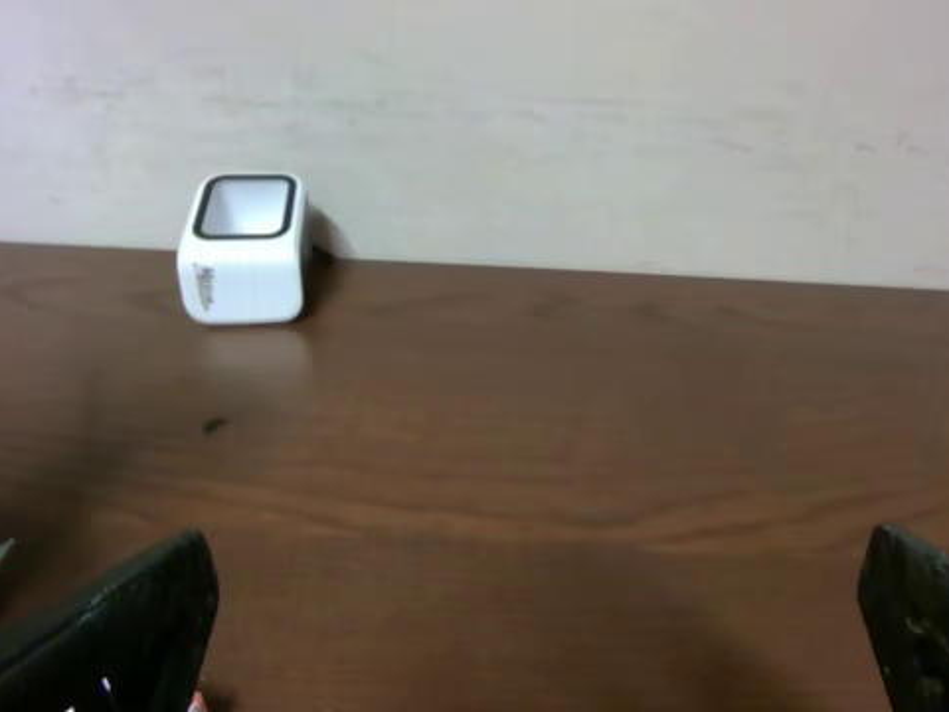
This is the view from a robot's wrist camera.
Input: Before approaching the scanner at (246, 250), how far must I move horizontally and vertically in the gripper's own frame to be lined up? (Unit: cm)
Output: left 20.5 / down 5.2
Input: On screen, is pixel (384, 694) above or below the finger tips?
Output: below
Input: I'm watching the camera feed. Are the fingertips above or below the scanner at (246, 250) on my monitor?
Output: below
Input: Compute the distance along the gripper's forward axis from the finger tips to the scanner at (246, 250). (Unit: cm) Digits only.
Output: 37.5
